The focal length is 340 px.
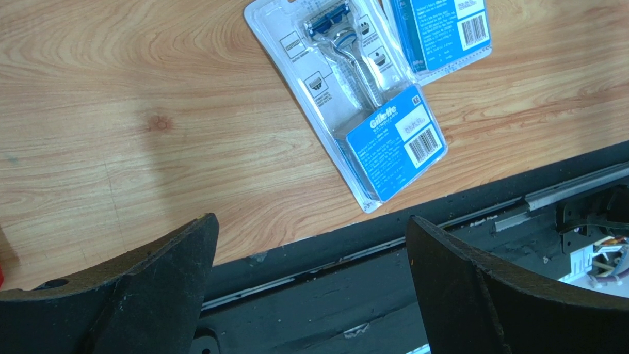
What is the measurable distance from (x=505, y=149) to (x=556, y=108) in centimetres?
8.8

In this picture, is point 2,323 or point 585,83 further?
point 585,83

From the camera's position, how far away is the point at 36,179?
0.696 ft

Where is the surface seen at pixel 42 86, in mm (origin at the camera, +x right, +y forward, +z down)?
(-170, 206, -56)

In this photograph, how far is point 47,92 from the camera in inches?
8.18

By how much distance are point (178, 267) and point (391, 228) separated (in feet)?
0.838

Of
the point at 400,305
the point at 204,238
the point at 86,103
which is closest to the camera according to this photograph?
the point at 204,238

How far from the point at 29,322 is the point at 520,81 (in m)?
0.420

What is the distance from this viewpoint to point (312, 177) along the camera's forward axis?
11.13 inches

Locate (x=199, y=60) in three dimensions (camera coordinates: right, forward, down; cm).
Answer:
(-8.2, 23.7, -8.2)

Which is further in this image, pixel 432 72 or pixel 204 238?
pixel 432 72

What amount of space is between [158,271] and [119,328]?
0.020m

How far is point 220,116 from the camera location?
0.248m

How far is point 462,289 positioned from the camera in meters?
0.092

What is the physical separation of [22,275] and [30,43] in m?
0.148

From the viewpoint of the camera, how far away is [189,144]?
0.243 metres

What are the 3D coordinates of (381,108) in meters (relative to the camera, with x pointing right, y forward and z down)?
(0.054, 0.272, -0.055)

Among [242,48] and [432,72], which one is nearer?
[242,48]

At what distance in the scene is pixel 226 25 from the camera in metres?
0.240

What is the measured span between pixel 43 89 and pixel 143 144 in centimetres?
6.5

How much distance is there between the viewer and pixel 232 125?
0.829 feet

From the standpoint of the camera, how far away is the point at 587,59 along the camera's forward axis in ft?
1.271

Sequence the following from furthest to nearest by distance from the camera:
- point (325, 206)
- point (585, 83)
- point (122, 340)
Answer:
point (585, 83)
point (325, 206)
point (122, 340)
